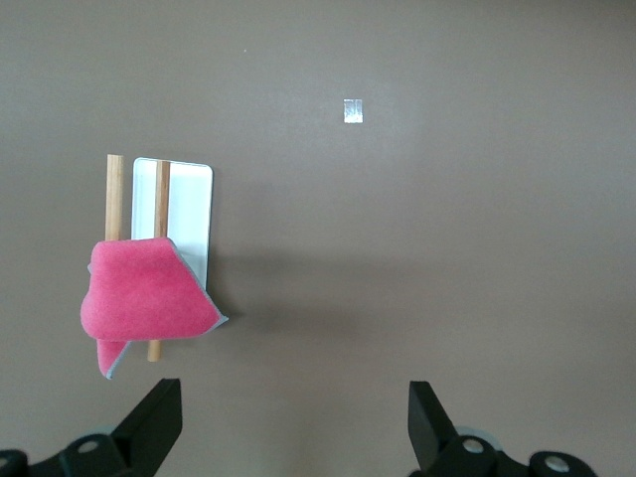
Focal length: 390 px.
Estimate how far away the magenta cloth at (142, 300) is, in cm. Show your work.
Actual size ≈ 12.4 cm
Edge pixels: (113, 241), (161, 339)
Apparent size = √((161 − 113)² + (339 − 241)²) = 109 px
Distance from the camera = focal length × actual size / apparent size = 390 × 12.4 / 109 = 44.4 cm
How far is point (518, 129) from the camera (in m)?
0.525
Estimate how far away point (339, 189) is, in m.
0.536
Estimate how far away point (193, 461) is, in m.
0.605
